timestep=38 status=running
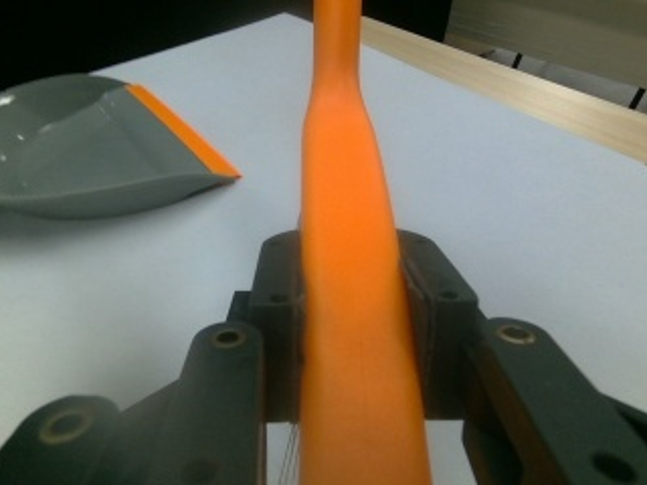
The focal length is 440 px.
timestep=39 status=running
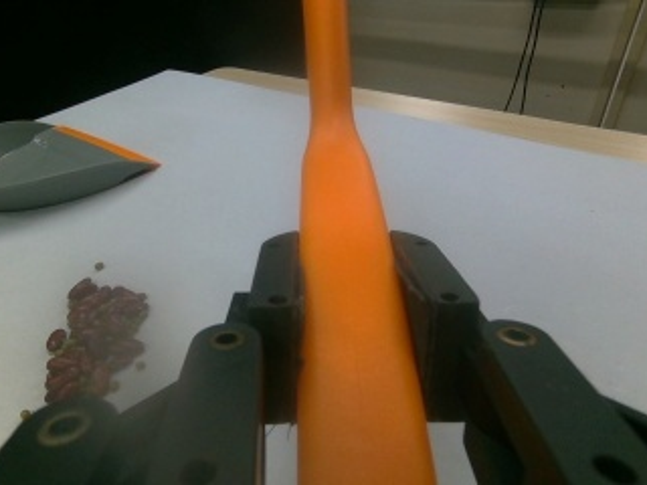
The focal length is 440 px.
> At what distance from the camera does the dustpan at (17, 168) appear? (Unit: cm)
About 39.7 centimeters.
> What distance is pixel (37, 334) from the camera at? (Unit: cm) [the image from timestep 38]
About 19.5 centimeters.
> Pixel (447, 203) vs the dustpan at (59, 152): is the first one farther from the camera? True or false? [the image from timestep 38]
False.
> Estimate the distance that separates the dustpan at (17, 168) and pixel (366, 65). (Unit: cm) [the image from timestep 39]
About 136.0 centimeters.
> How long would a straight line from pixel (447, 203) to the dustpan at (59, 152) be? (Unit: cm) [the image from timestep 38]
About 26.6 centimeters.
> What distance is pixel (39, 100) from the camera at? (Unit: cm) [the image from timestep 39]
About 82.9 centimeters.
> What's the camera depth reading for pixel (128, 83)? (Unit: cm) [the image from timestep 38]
About 36.3 centimeters.
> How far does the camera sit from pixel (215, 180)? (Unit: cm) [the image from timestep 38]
About 26.1 centimeters.
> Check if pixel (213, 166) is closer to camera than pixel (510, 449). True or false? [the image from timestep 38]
False.
